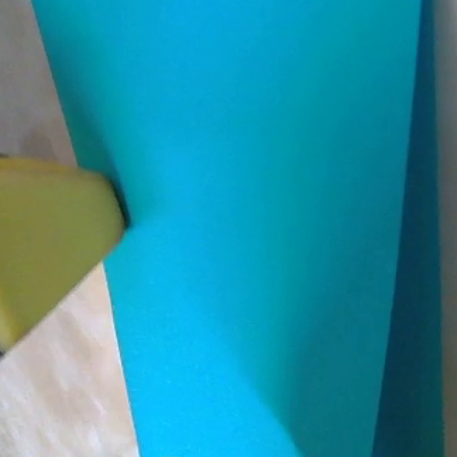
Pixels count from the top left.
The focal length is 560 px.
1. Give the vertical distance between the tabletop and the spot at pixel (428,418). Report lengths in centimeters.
0.0
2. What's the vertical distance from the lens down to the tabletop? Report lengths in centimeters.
6.5
